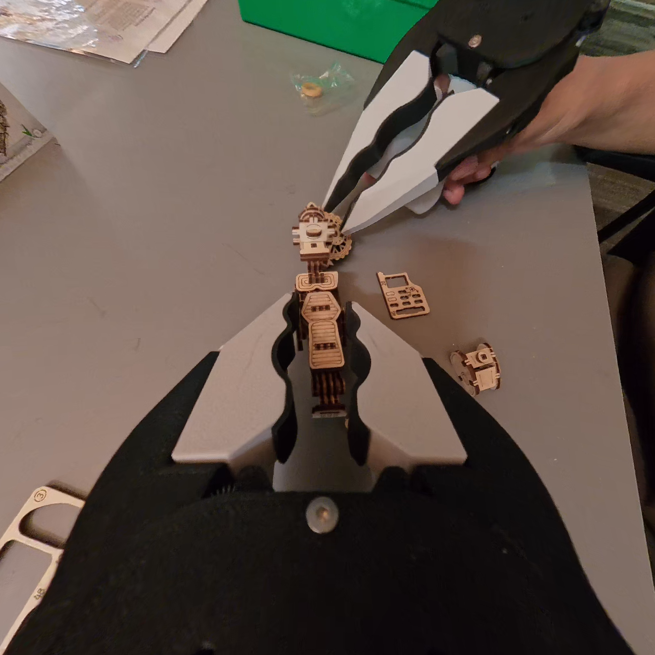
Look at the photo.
The spot at column 325, row 69 and the spot at column 432, row 14 differ in depth, and the closer of them is the spot at column 432, row 14.
The spot at column 51, row 357 lies at a distance from the spot at column 295, row 307 of about 0.14m.
Along the optical axis, the spot at column 451, row 179 is offset behind the spot at column 360, row 137 by 0.03m.
The spot at column 51, row 357 has a depth from the camera of 0.15m.
The depth offset of the spot at column 601, row 306 relative to the spot at column 295, row 307 is 0.08m.
The distance from the spot at column 325, row 69 to the spot at column 432, row 14 is 0.18m.
A string stretched from the spot at column 360, row 137 to the spot at column 451, row 179 would measure 0.08m.
